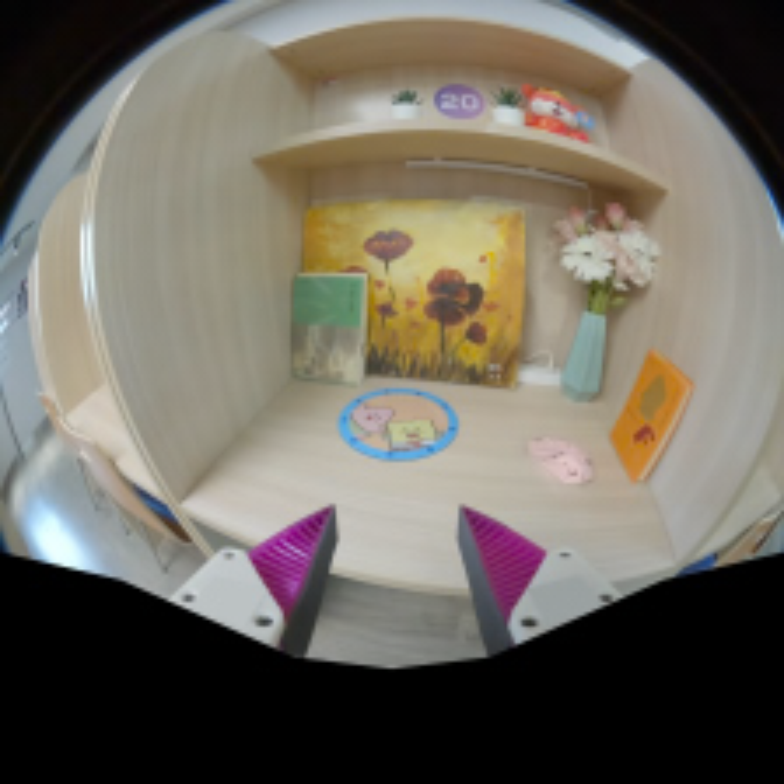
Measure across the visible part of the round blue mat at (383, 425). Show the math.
Actual size: about 20.8 cm
Edge pixels: (341, 425), (456, 425)
Size in the image = 456 - 341 = 115 px
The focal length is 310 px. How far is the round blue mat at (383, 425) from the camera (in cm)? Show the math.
Distance from the camera = focal length * actual size / size in the image = 310 * 20.8 / 115 = 56.1 cm
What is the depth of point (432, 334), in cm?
64.3
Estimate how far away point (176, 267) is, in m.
0.318
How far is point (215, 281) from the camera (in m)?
0.406
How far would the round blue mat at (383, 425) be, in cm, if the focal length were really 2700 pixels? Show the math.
Distance from the camera = focal length * actual size / size in the image = 2700 * 20.8 / 115 = 488.3 cm
